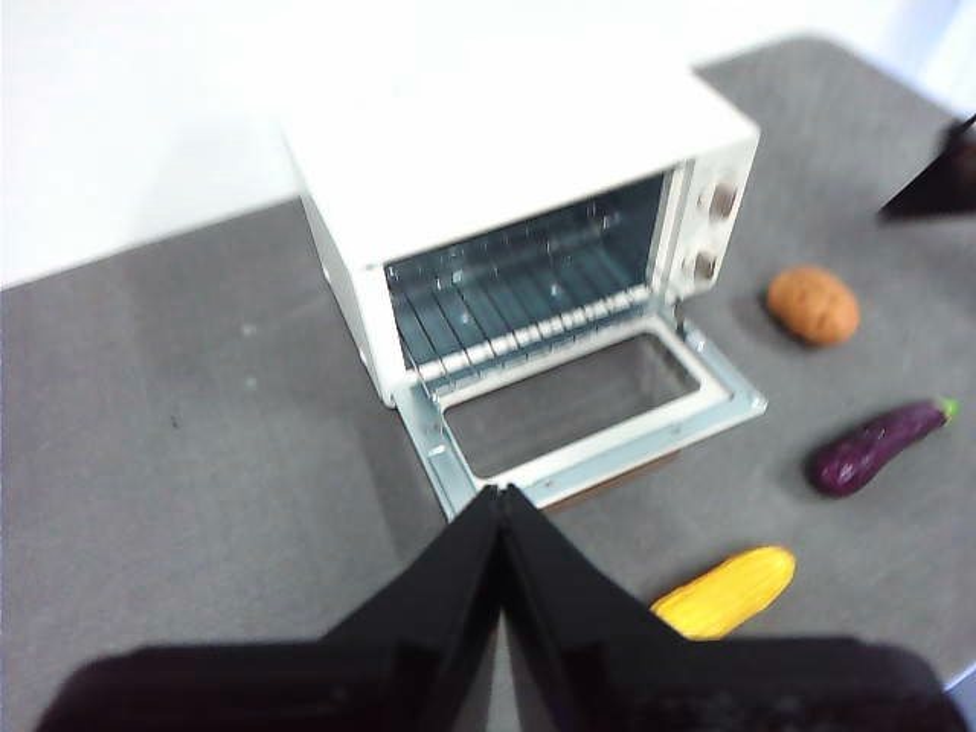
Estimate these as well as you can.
Input: Would the potato @ (x=809, y=298) make it through a 20 cm-wide passage? (Y/N)
Output: Y
Input: Now determine: the potato @ (x=809, y=298) or the long yellow corn cob @ (x=706, y=609), which is farther from the camera? Tell me briefly.
Output: The potato.
Input: Tell me the distance between the long yellow corn cob @ (x=706, y=609) and the potato @ (x=809, y=298). Tell me briefly.
Output: Close to 32.6 cm.
